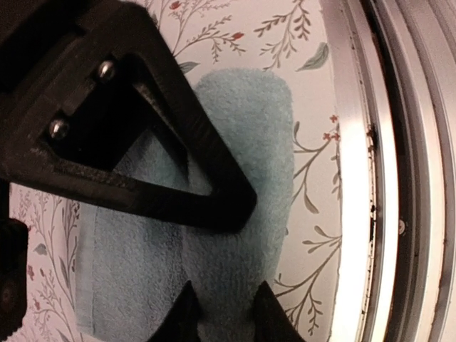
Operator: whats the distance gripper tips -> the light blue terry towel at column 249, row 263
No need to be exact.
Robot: It measures 0.02 metres.
